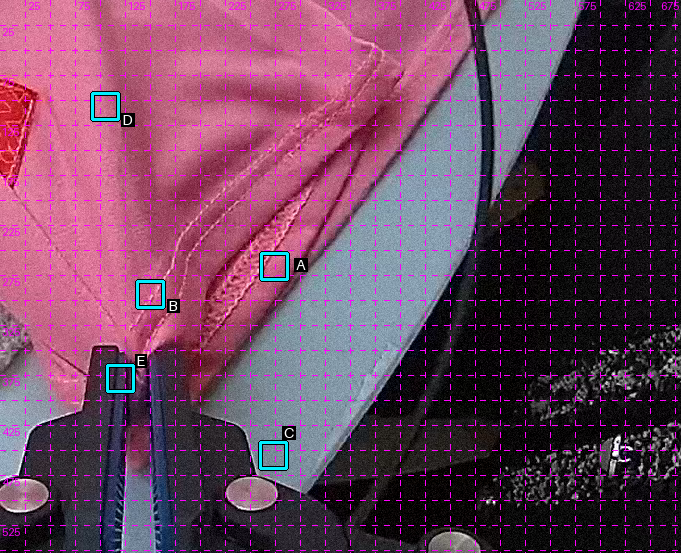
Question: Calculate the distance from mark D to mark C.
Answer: 10.1cm.

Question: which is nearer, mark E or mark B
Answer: Mark E.

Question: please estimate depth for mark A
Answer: 17.3cm.

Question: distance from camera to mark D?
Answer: 15.4cm.

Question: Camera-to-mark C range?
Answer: 16.6cm.

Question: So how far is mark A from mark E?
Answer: 7.1cm.

